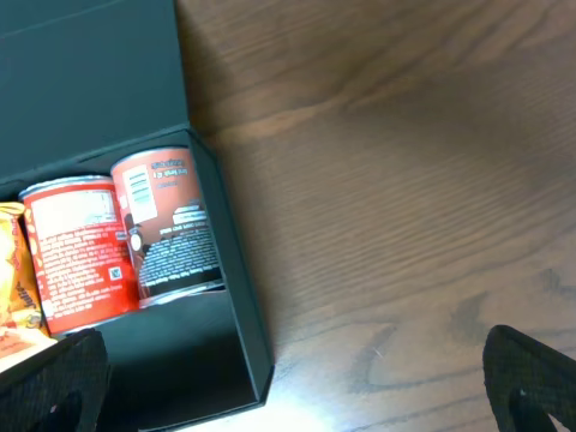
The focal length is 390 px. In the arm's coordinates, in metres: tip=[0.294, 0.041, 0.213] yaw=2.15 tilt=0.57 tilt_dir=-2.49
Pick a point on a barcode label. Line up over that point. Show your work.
Barcode label: pixel (142, 203)
Going straight down, the gripper lands at: (303, 296)
Error right in the picture: about -0.106 m
Error up in the picture: about 0.063 m
Picture right, in the arm's axes = (cos(yaw), sin(yaw)) = (cos(2.15), sin(2.15)) = (-0.547, 0.837)
Picture up, in the arm's axes = (-sin(yaw), cos(yaw)) = (-0.837, -0.547)
Move = error right * picture right + error up * picture up = -0.106 * (-0.547, 0.837) + 0.063 * (-0.837, -0.547) = (0.005, -0.123) m
Target = tip + move = (0.294, 0.041) + (0.005, -0.123) = (0.299, -0.082) m
Length of the move = sqrt(0.005^2 + (-0.123)^2) = 0.123 m
Lined up to begin with (within 0.02 m)? 0.123 >= 0.02, so no
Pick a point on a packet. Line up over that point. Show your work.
Packet: pixel (6, 330)
Going straight down, the gripper lands at: (303, 296)
Error right in the picture: about -0.189 m
Error up in the picture: about -0.020 m
Picture right, in the arm's axes = (cos(yaw), sin(yaw)) = (cos(2.15), sin(2.15)) = (-0.547, 0.837)
Picture up, in the arm's axes = (-sin(yaw), cos(yaw)) = (-0.837, -0.547)
Move = error right * picture right + error up * picture up = -0.189 * (-0.547, 0.837) + (-0.020) * (-0.837, -0.547) = (0.120, -0.147) m
Target = tip + move = (0.294, 0.041) + (0.120, -0.147) = (0.414, -0.106) m
Length of the move = sqrt(0.120^2 + (-0.147)^2) = 0.190 m
Lined up to begin with (within 0.02 m)? 0.190 >= 0.02, so no
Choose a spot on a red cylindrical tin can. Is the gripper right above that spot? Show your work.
Red cylindrical tin can: pixel (75, 228)
Going straight down, the gripper lands at: (303, 296)
Error right in the picture: about -0.152 m
Error up in the picture: about 0.047 m
Picture right, in the arm's axes = (cos(yaw), sin(yaw)) = (cos(2.15), sin(2.15)) = (-0.547, 0.837)
Picture up, in the arm's axes = (-sin(yaw), cos(yaw)) = (-0.837, -0.547)
Move = error right * picture right + error up * picture up = -0.152 * (-0.547, 0.837) + 0.047 * (-0.837, -0.547) = (0.044, -0.153) m
Target = tip + move = (0.294, 0.041) + (0.044, -0.153) = (0.338, -0.112) m
Length of the move = sqrt(0.044^2 + (-0.153)^2) = 0.159 m
Lined up (within 0.02 m)? 0.159 >= 0.02, so no
